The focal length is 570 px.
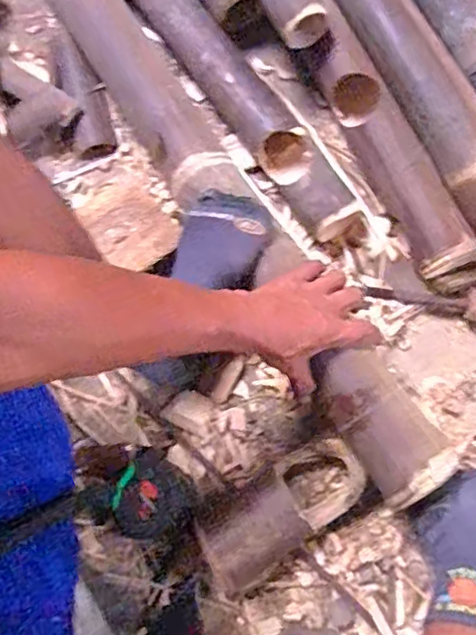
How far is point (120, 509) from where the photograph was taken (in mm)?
666

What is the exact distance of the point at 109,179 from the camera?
0.747m

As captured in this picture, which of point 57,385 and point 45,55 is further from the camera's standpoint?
point 45,55

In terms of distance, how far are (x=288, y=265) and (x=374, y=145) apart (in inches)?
8.78

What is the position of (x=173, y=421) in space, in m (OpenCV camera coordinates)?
(-0.075, 0.120, 0.691)

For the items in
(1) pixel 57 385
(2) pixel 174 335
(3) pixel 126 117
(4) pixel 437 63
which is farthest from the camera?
(3) pixel 126 117

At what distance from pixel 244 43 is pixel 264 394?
48.4 centimetres

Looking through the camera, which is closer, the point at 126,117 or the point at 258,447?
the point at 258,447

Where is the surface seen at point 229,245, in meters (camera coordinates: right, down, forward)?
(-0.009, -0.080, 0.614)

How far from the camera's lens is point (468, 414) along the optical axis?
0.667 metres

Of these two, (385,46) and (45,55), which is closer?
(385,46)

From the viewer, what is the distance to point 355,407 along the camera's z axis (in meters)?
0.572

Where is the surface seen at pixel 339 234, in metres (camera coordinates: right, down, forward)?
(0.128, -0.105, 0.700)

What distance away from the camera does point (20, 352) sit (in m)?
0.353

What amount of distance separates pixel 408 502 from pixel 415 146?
0.393 meters

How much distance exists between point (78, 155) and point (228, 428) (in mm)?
413

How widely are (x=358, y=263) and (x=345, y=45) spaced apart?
27.5 centimetres

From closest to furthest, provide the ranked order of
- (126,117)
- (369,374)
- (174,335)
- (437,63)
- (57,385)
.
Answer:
(174,335), (369,374), (437,63), (57,385), (126,117)

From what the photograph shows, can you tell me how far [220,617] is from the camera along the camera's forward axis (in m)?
0.633

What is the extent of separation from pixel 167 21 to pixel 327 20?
23.9 centimetres

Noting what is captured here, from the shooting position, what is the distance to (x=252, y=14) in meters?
0.740

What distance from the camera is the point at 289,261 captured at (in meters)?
0.599

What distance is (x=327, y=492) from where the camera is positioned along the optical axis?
2.168 feet
